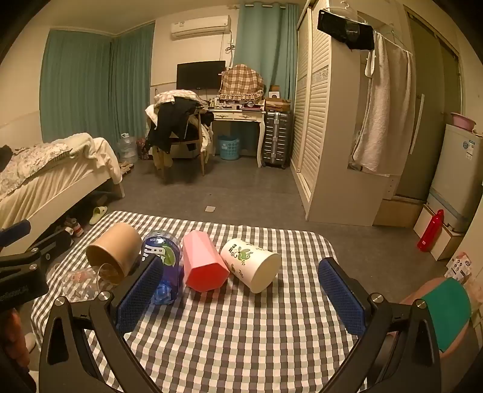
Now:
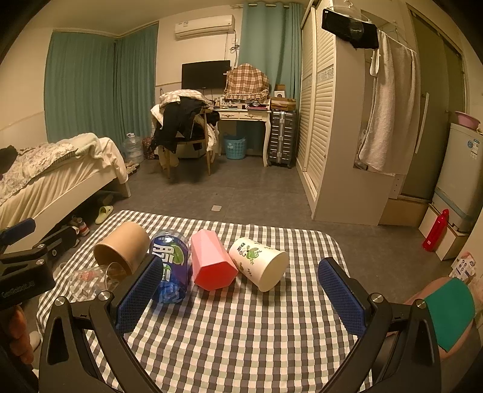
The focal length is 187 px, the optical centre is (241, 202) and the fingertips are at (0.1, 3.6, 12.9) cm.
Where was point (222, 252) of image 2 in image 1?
[213, 254]
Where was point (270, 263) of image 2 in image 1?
[262, 265]
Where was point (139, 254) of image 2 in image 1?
[131, 255]
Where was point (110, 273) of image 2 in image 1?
[103, 274]
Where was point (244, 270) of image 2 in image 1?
[236, 271]
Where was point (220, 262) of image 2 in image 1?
[211, 263]
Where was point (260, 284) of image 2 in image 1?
[252, 285]
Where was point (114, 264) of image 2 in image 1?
[106, 265]
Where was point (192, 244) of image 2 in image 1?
[184, 245]
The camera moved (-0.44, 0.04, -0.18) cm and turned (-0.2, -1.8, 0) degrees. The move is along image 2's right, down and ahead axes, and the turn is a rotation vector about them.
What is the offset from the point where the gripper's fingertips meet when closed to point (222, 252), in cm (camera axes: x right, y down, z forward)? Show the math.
In image 1: (213, 254)
Lens distortion: small
With the camera's turn undone = (213, 254) rotated by (0.2, 1.8, 0) degrees = (219, 253)
Parallax in x = 219 − 222 = -3 px, too small to triangulate
Depth ≈ 27.2 cm
Right of the camera ≈ -2.8 cm
Down from the camera ≈ 7.5 cm
Offset = (right, down, depth) − fingertips = (-2.8, 7.5, 27.2) − (0.1, 3.6, 12.9) = (-2.9, 3.9, 14.3) cm
Would closing now pinch that exact spot? no
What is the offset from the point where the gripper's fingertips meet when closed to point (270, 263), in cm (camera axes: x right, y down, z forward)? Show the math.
In image 1: (262, 265)
Lens distortion: small
With the camera's turn undone = (262, 265) rotated by (0.2, 1.8, 0) degrees = (268, 265)
Parallax in x = 268 − 270 = -2 px, too small to triangulate
Depth ≈ 24.7 cm
Right of the camera ≈ 4.1 cm
Down from the camera ≈ 8.5 cm
Offset = (right, down, depth) − fingertips = (4.1, 8.5, 24.7) − (0.1, 3.6, 12.9) = (4.0, 4.9, 11.8) cm
Would closing now pinch that exact spot? no
